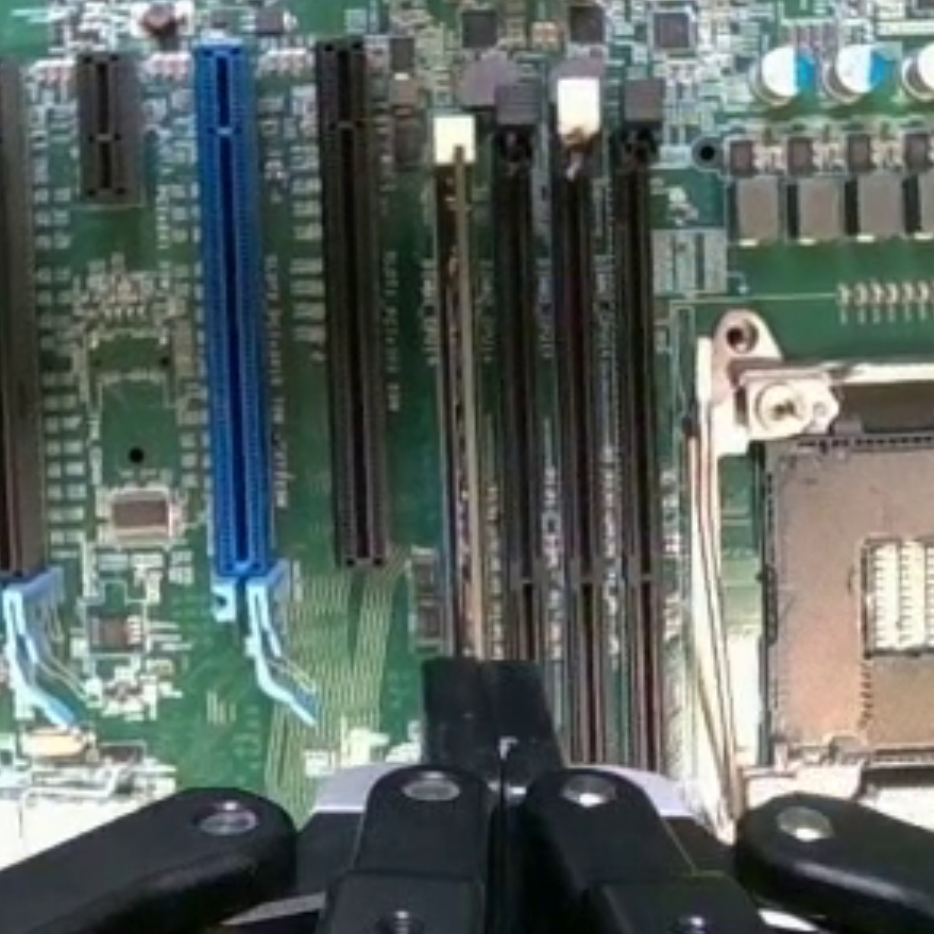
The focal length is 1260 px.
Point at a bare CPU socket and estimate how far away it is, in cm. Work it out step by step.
Pixel: (910, 584)
Opposite edges: (906, 439), (913, 758)
Size in pixels = √((913 − 906)² + (758 − 439)²) = 319 px
Actual size ≈ 5.6 cm
Distance from the camera = focal length × actual size ÷ size in pixels = 1260 × 5.6 ÷ 319 = 22.1 cm
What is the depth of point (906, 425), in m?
0.22
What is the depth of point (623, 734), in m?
0.22
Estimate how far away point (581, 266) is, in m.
0.22
